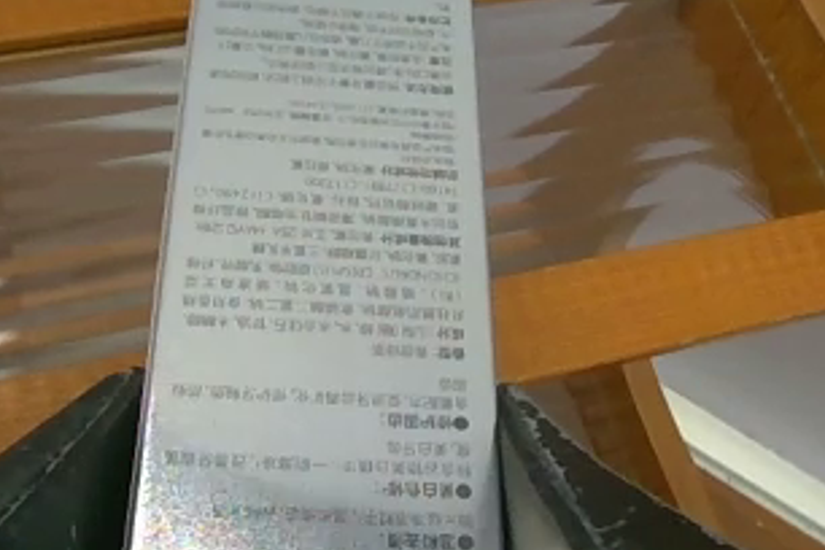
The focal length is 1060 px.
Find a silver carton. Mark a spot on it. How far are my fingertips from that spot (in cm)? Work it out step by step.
Where the fingertips would meet: at (315, 406), depth ≈ 14.8 cm
Silver carton: at (316, 481), depth ≈ 12.1 cm
Forward = object depth - fingertip depth = 12.1 - 14.8 = -2.7 cm
Right of the fingertips ≈ 0.2 cm
Down from the fingertips ≈ 0.4 cm
Distance = √(forward² + right² + down²) = √((-2.7)² + 0.2² + 0.4²) = 2.7 cm
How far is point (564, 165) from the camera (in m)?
0.22
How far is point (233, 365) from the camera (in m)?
0.13
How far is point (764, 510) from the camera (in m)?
0.49
